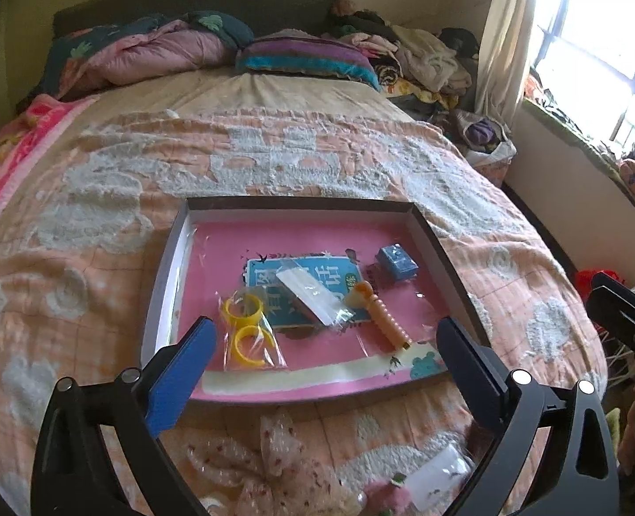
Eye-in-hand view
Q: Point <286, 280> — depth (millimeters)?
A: 253 mm
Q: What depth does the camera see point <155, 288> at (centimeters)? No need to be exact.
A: 21 cm
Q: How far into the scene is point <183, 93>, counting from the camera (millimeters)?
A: 667 mm
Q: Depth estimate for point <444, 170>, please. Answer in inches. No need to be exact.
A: 21 in
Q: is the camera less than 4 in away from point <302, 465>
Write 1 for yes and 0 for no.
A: 0
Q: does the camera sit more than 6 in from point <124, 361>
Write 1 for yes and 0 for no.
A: 1
